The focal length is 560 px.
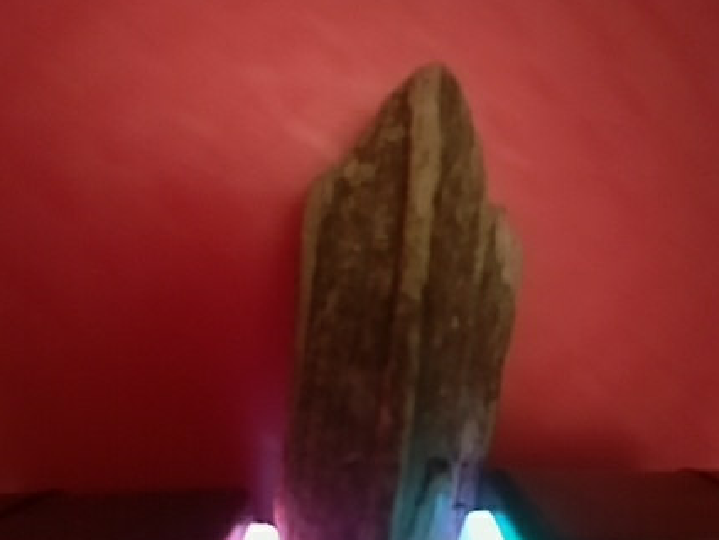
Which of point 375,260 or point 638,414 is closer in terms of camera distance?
point 375,260

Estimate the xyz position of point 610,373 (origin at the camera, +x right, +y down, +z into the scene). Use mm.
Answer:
(38, 15, 83)

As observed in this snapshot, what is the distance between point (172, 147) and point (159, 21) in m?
0.016

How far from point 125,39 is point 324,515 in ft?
0.208

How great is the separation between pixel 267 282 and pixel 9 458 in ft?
0.136

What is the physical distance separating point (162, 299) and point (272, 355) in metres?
0.016

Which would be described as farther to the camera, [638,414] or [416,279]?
[638,414]

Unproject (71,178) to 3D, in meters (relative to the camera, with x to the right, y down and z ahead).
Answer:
(-0.036, -0.012, 0.069)

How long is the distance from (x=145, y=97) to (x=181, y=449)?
0.046m

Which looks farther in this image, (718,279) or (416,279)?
(718,279)

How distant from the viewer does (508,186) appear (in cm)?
7.8

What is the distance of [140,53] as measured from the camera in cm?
6.9

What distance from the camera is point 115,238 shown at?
0.070 meters

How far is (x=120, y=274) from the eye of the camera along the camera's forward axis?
0.230 feet

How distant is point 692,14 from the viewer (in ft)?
0.268

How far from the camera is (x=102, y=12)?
68 millimetres

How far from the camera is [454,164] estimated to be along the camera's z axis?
6.4 centimetres

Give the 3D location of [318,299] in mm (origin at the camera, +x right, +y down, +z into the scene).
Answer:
(-5, 3, 64)

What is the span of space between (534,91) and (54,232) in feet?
0.215

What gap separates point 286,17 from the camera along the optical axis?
72mm

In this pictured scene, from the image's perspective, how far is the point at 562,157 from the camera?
7.9 cm
